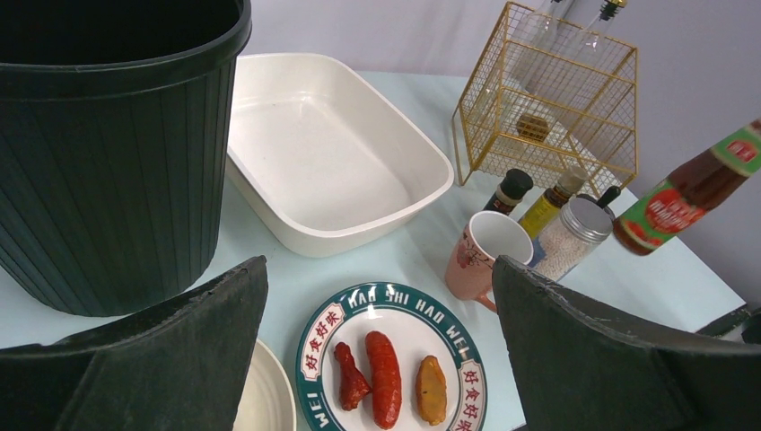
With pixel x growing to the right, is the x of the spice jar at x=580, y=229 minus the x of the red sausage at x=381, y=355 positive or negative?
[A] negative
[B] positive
B
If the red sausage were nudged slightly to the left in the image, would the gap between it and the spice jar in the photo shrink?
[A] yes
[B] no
B
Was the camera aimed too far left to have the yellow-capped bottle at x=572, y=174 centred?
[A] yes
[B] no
A
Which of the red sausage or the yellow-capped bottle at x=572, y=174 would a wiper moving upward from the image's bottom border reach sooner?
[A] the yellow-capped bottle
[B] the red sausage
B
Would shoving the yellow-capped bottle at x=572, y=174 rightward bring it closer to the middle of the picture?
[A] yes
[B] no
B
